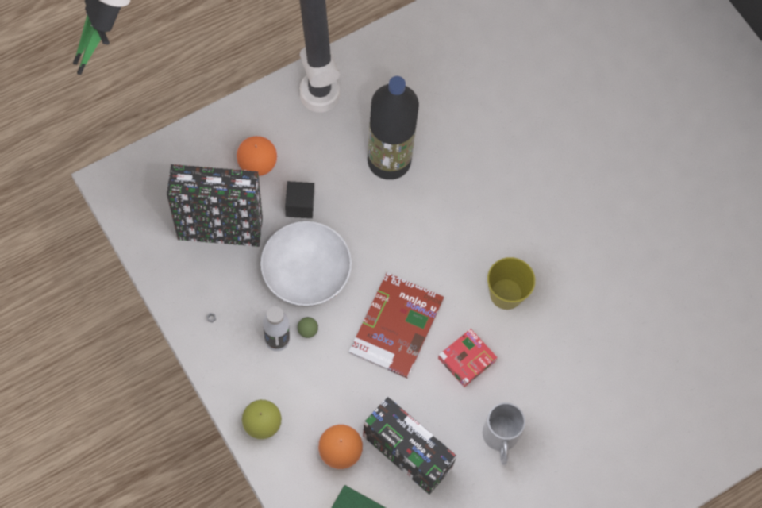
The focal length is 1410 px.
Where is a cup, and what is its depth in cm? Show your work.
Pixel: (510, 282)
Edges: (511, 257), (511, 309)
Span in the image = 309 - 257 = 52 px
Real span ≈ 9.9 cm
Distance from the camera = focal length · real span / span in the image = 1410 · 9.9 / 52 = 268.4 cm
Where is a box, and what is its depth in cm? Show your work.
Pixel: (467, 357)
Edges: (450, 372), (484, 343)
Span in the image = √((484 - 450)² + (372 - 343)²) = 45 px
Real span ≈ 8.5 cm
Distance from the camera = focal length · real span / span in the image = 1410 · 8.5 / 45 = 266.3 cm
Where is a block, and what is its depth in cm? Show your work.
Pixel: (299, 199)
Edges: (298, 217), (300, 182)
Span in the image = √((300 - 298)² + (217 - 182)²) = 35 px
Real span ≈ 6.9 cm
Distance from the camera = focal length · real span / span in the image = 1410 · 6.9 / 35 = 278.0 cm
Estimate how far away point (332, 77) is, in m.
2.71
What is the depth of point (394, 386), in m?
2.61
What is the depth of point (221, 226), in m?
2.63
